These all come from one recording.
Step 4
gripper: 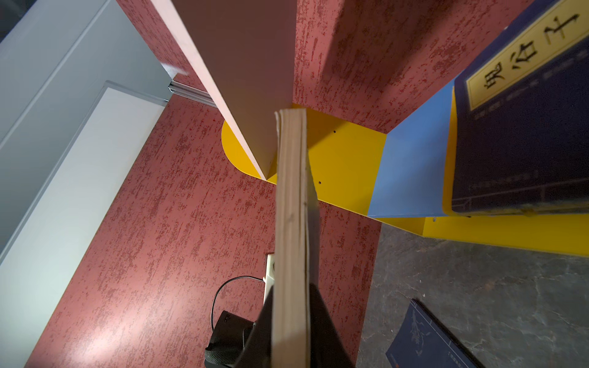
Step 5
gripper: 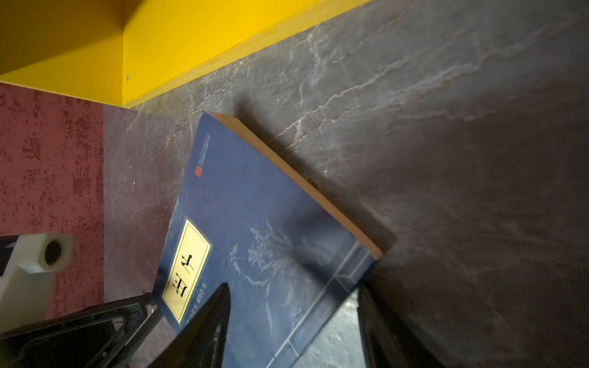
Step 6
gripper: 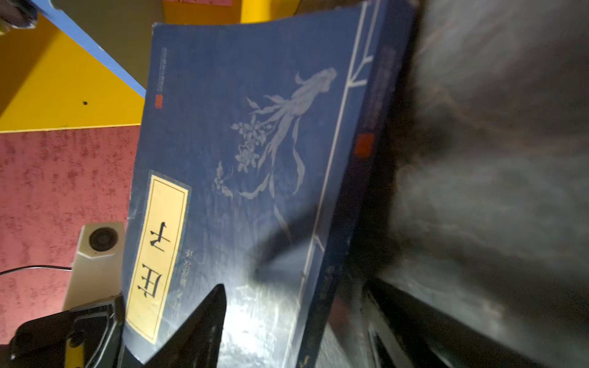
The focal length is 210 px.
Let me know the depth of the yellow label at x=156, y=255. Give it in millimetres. 122 mm
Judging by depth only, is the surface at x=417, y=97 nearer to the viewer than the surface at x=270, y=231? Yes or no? Yes
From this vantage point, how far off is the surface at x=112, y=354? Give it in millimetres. 137 mm
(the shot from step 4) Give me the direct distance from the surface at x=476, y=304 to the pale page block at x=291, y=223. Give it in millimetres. 419 mm
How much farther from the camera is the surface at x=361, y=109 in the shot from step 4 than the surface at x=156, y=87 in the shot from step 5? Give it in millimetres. 399 mm
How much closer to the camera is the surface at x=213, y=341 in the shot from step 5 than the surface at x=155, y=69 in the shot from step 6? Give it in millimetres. 41 mm
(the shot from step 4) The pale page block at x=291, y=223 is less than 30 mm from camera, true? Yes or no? No
